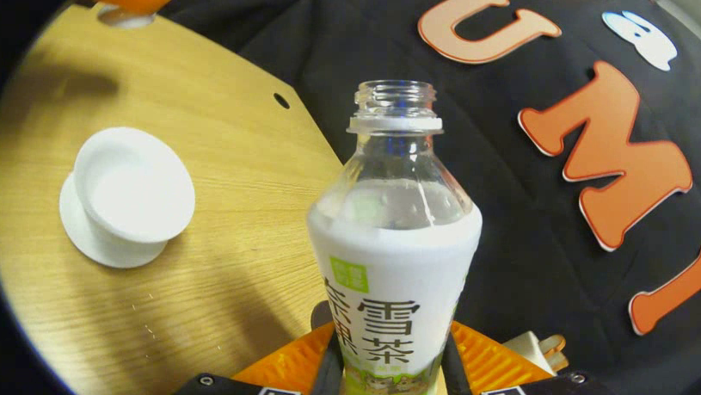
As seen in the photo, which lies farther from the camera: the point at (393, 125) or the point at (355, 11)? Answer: The point at (355, 11).
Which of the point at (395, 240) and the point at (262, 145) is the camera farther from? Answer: The point at (262, 145).
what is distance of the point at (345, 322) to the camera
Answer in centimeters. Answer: ~8.8 centimetres.
